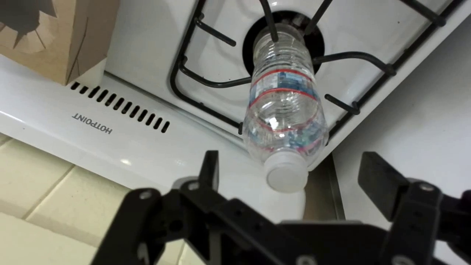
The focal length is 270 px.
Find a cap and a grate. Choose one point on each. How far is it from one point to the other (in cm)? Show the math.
Cap: at (285, 165), depth ≈ 16.6 cm
Grate: at (154, 120), depth ≈ 35.3 cm
Difference across the image ≈ 14.2 cm
Depth difference = 35.3 − 16.6 = 18.7 cm
Straight-line distance = √(difference across the image² + depth difference²) = √(14.2² + 18.7²) = 23.5 cm
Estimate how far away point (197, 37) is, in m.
0.335
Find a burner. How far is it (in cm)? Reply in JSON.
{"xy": [290, 17], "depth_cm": 31.7}
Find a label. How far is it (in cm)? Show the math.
Pixel: (282, 79)
Opposite edges: (250, 89), (313, 83)
Apparent size = √((313 − 250)² + (89 − 83)²) = 63 px
Real size ≈ 5.3 cm
Depth = focal length × real size / apparent size = 270 × 5.3 / 63 = 22.7 cm
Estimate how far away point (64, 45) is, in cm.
21.7
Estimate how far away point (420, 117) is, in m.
0.338
